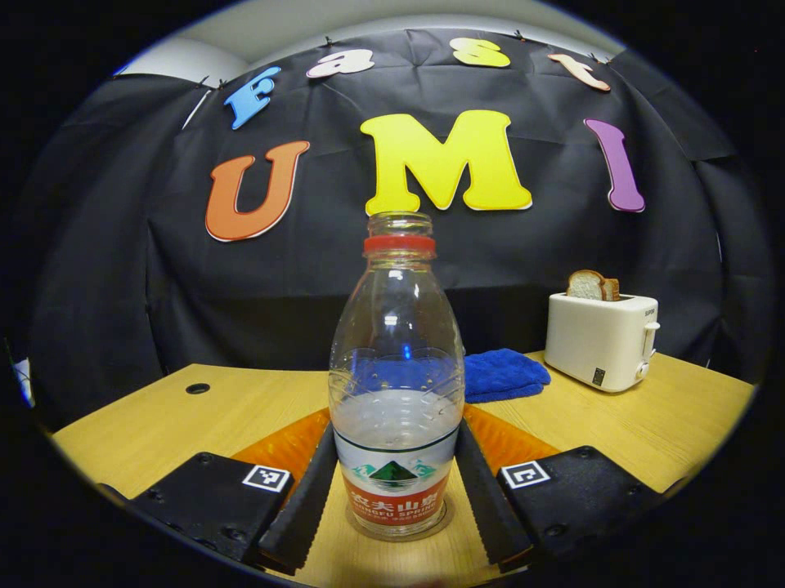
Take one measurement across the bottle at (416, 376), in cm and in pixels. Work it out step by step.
True size: about 5.4 cm
Edge pixels: (329, 376), (464, 376)
Size in pixels = 464 - 329 = 135 px
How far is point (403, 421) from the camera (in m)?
0.087
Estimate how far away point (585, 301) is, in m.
0.347
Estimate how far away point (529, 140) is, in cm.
44.2
